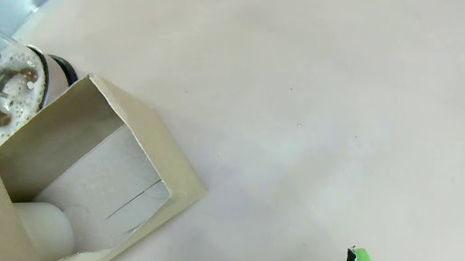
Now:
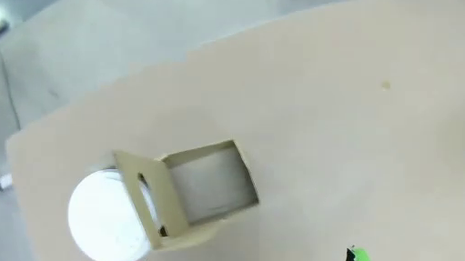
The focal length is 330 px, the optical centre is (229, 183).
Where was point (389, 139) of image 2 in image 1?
[402, 25]
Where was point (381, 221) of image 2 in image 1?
[438, 165]
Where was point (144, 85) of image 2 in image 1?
hidden
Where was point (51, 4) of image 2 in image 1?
out of view
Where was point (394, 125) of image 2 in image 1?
[402, 4]
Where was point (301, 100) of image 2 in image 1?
[235, 3]
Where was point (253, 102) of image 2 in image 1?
[157, 32]
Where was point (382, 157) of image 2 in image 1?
[403, 55]
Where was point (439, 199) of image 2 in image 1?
out of view
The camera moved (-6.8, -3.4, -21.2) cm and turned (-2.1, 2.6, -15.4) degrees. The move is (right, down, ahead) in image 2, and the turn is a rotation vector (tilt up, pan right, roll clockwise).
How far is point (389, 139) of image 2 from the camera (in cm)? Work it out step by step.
In image 1: (402, 25)
Lens distortion: too large to triangulate
Estimated depth ~ 44.2 cm
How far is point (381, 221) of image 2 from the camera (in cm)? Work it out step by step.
In image 1: (438, 165)
Lens distortion: too large to triangulate
Estimated depth ~ 43.8 cm
